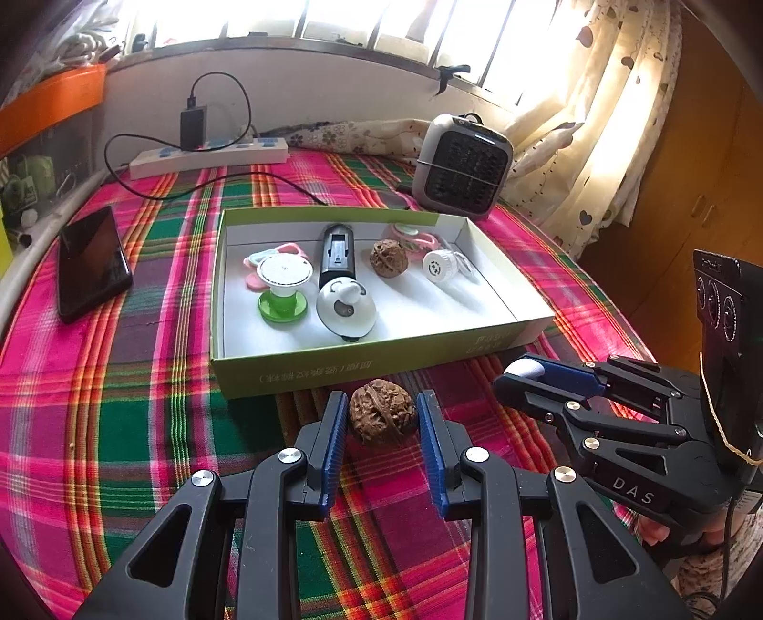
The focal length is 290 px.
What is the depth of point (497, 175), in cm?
32.3
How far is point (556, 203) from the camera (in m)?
0.666
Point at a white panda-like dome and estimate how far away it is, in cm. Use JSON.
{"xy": [346, 310], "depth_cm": 17.6}
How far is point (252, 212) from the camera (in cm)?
20.7
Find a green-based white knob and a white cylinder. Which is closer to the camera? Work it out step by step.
Green-based white knob: pixel (284, 286), depth ≈ 15.7 cm
White cylinder: pixel (439, 266), depth ≈ 24.0 cm
Compare the depths: 15.7 < 24.0
Closer: green-based white knob
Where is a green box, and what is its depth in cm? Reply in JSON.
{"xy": [363, 367], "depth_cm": 15.7}
